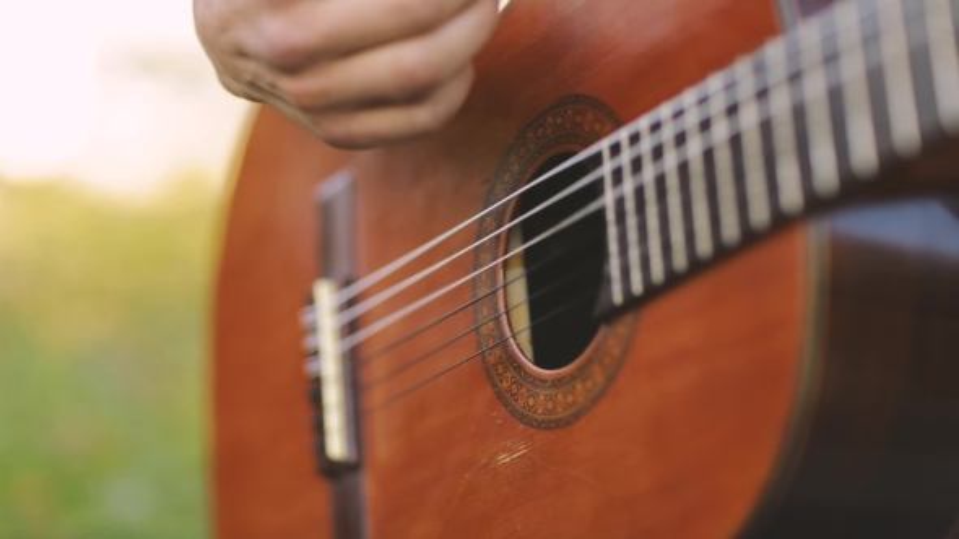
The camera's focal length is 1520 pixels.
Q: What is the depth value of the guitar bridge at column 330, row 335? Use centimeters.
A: 70.8
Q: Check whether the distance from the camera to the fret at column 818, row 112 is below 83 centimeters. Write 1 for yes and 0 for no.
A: 1
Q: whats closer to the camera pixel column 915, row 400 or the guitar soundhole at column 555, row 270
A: pixel column 915, row 400
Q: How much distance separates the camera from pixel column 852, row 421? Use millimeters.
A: 477
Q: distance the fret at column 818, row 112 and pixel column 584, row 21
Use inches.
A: 5.4
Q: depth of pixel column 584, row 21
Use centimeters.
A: 57.3
